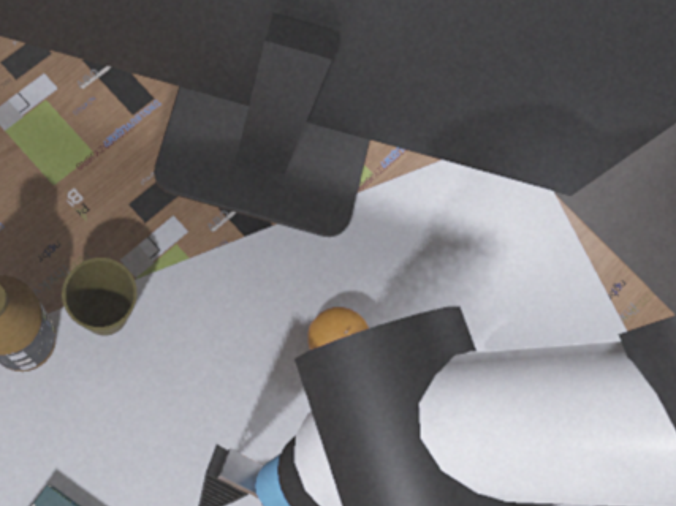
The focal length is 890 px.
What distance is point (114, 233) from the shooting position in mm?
920

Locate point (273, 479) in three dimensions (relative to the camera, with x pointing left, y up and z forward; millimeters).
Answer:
(46, -157, 618)

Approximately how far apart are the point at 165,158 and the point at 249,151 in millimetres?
95

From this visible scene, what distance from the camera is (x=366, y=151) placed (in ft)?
3.247

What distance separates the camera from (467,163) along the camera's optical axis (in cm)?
90.3

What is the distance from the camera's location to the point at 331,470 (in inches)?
20.47

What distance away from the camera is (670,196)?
83.80 inches

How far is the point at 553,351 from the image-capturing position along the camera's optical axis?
47.1cm

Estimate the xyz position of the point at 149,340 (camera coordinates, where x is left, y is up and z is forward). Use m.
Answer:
(0.193, -0.090, 0.900)

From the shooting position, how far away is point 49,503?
2.630 ft

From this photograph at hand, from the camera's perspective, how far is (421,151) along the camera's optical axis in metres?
0.897

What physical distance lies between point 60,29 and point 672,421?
2.083 ft

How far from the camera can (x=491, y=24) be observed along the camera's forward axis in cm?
66.6

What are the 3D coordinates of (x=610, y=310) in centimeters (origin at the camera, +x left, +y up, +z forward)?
(-29.1, -6.2, 100.8)
